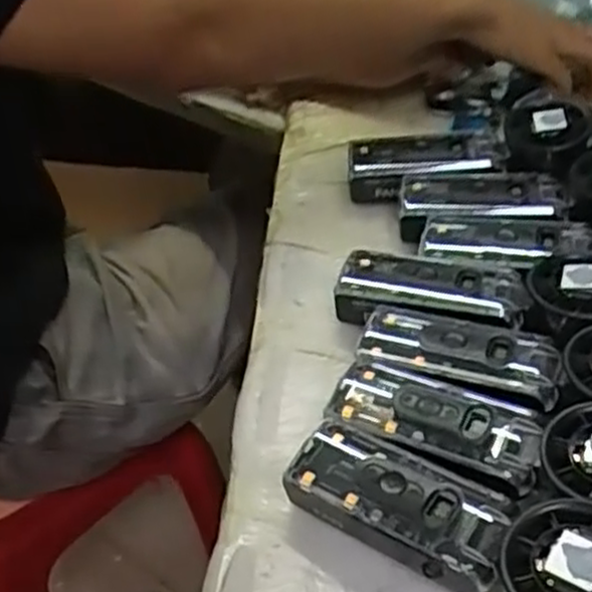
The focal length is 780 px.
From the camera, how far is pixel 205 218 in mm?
889

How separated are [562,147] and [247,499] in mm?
320

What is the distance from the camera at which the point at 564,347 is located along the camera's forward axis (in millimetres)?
406

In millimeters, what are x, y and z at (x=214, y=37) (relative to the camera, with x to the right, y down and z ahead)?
(-51, -162, 517)

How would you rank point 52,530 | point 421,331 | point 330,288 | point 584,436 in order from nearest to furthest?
point 584,436 → point 421,331 → point 330,288 → point 52,530

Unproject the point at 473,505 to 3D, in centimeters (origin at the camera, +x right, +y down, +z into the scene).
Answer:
(8.0, 9.4, 34.3)

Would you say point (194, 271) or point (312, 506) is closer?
point (312, 506)

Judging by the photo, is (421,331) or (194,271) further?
(194,271)

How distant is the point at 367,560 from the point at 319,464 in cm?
5.1

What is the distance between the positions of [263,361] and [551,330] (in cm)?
16.9

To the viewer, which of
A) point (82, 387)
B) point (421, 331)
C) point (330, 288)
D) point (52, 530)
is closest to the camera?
point (421, 331)

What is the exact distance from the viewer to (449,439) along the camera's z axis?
1.233 feet

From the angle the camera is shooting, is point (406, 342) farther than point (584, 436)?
Yes

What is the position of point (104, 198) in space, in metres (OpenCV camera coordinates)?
(-0.321, -0.161, 1.354)

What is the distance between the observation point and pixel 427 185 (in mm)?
553

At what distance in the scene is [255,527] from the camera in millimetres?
386

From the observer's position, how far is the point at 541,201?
51.9 centimetres

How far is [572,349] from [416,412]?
0.293 feet

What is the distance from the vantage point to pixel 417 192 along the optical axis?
553 mm

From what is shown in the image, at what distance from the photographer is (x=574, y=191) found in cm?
51.5

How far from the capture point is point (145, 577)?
3.987 ft

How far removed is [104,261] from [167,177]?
597 millimetres

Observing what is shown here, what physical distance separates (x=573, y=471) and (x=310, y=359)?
0.589 feet
